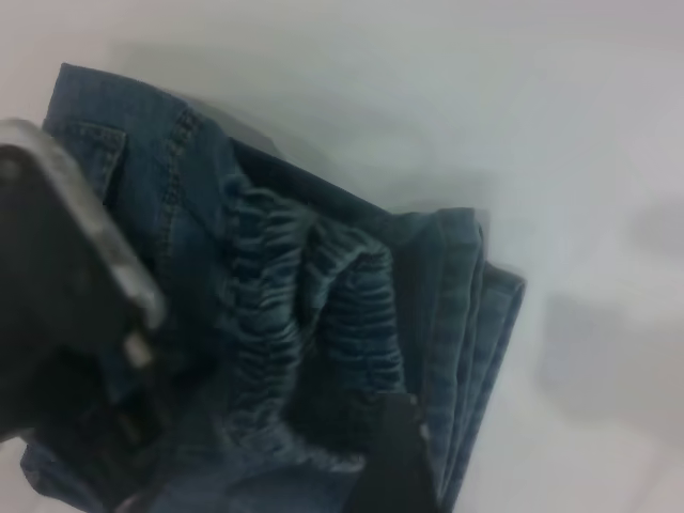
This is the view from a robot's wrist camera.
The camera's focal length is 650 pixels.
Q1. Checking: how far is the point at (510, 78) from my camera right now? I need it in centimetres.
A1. 34.9 centimetres

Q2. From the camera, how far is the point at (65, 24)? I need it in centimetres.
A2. 43.1 centimetres

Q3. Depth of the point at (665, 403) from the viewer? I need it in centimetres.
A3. 32.1 centimetres

